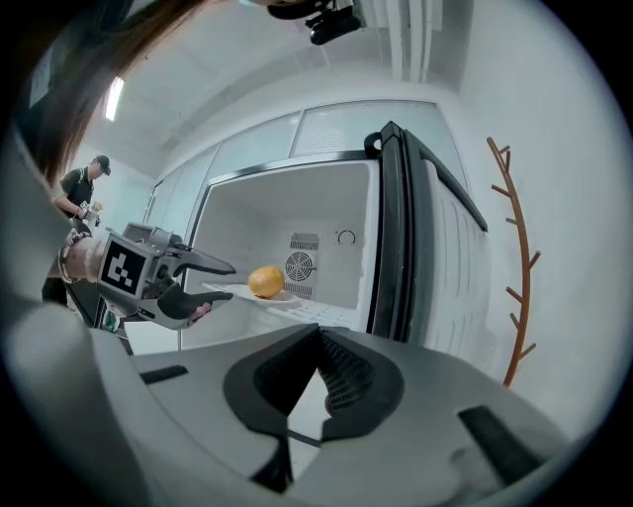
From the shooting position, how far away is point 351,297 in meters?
0.350

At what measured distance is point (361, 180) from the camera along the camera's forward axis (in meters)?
0.214

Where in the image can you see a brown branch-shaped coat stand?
[525,258]

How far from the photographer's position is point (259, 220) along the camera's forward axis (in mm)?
464

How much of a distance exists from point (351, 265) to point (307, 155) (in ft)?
0.857

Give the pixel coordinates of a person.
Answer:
(83, 183)

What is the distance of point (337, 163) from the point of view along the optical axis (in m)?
0.197

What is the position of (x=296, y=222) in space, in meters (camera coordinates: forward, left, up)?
(0.437, 0.063, 0.090)

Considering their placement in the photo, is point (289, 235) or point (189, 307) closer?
point (189, 307)

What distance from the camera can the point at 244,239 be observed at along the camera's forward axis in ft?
1.373

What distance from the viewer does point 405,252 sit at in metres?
0.114

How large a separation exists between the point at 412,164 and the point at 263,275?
0.276 meters

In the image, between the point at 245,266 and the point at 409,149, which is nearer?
the point at 409,149

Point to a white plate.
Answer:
[245, 293]

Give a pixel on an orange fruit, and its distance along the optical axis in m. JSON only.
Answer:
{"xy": [265, 282], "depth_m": 0.263}

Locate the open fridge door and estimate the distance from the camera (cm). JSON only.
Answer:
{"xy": [396, 228], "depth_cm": 12.3}

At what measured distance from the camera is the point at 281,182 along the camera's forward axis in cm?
25.7

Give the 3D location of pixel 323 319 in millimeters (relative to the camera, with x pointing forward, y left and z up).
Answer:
(226, -10, -106)

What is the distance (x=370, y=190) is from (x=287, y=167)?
0.140 meters

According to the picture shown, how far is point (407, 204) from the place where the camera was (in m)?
0.121

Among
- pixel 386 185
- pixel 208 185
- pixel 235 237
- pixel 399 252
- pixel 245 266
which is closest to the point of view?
pixel 399 252
